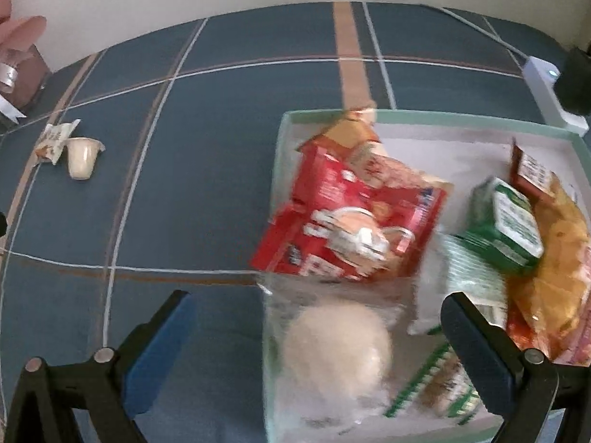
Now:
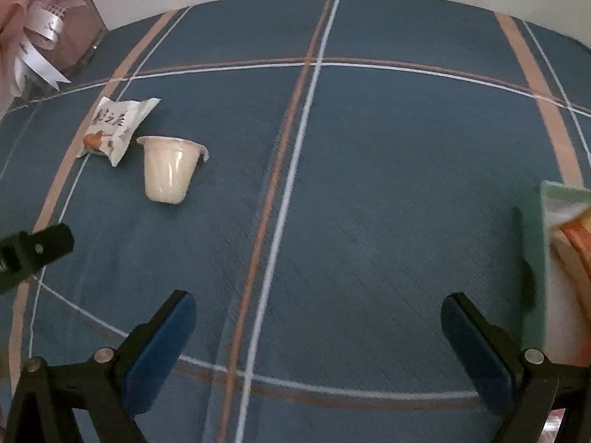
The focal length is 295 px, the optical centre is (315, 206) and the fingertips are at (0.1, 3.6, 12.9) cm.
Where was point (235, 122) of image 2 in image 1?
[121, 125]
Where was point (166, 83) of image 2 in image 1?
[87, 108]
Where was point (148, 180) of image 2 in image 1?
[70, 168]
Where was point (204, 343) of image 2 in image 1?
[91, 255]
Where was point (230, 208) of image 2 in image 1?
[112, 175]
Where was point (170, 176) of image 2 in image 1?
[81, 162]
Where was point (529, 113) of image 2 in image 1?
[328, 72]
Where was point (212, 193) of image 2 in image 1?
[104, 169]
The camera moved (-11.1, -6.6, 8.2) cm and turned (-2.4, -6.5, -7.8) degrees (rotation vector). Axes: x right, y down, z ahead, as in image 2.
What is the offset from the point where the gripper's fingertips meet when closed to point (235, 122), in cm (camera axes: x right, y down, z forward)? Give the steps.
Same point in image 1: (121, 125)
Lens distortion: too large to triangulate
Estimated depth ≈ 20.0 cm
Right of the camera ≈ -5.8 cm
Down from the camera ≈ -6.0 cm
Offset = (right, down, depth) - fingertips = (-5.8, -6.0, 20.0) - (0.1, 3.6, 12.9) = (-5.9, -9.6, 7.1) cm
Would closing now pinch that exact spot? no
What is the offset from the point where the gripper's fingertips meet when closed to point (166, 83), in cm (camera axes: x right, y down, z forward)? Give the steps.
Same point in image 1: (87, 108)
Lens distortion: too large to triangulate
Estimated depth ≈ 23.3 cm
Right of the camera ≈ -13.9 cm
Down from the camera ≈ -11.5 cm
Offset = (right, down, depth) - fingertips = (-13.9, -11.5, 23.3) - (0.1, 3.6, 12.9) = (-14.0, -15.1, 10.4) cm
Would closing now pinch that exact spot? no
